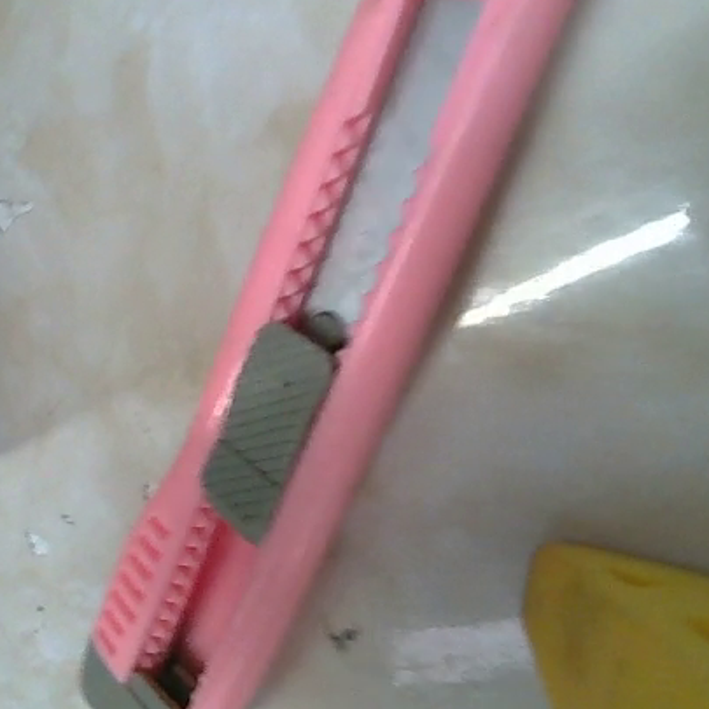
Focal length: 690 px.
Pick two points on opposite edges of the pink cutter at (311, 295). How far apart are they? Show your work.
Actual size ≈ 2.7 cm
Opposite edges: (250, 269), (422, 343)
Size in the image = √((422 − 250)² + (343 − 269)²) = 187 px
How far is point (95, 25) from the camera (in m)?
0.129
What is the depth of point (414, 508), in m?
0.103
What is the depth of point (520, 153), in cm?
8.7
